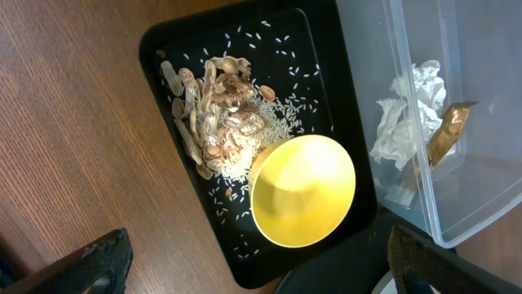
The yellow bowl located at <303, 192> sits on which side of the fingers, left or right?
Right.
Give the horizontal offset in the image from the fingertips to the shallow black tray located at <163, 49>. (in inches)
Left: 3.5 in.
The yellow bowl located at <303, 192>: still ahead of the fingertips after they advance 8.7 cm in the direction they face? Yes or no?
Yes.
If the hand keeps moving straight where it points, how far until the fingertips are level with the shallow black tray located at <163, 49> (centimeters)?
18.5 cm.
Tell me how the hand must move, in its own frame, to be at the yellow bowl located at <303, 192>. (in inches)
Right: 1.9 in, down: 4.4 in and forward: 7.4 in.
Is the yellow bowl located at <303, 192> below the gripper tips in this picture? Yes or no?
No.
